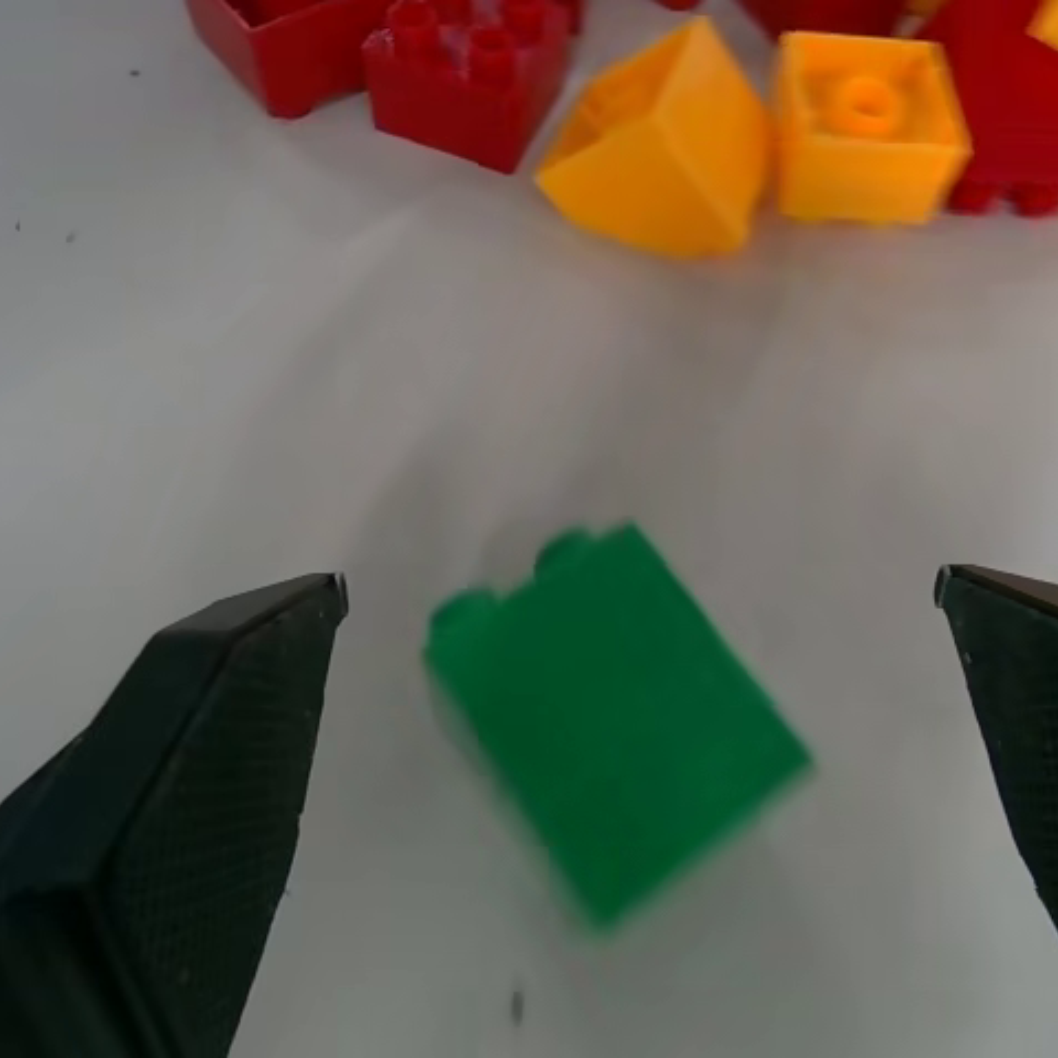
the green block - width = 3.1 centimetres.
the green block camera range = 10.3 centimetres.
